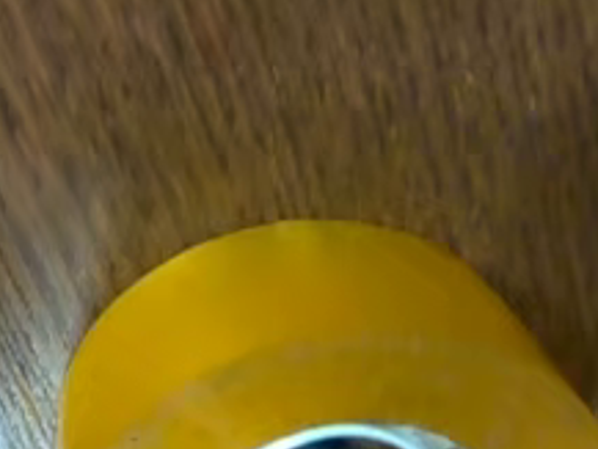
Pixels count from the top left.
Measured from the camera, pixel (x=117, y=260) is 9 cm away.
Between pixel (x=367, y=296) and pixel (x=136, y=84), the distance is 3 cm.
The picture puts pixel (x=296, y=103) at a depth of 8 cm.
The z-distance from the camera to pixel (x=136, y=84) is 8 cm.
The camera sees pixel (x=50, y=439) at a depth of 10 cm.
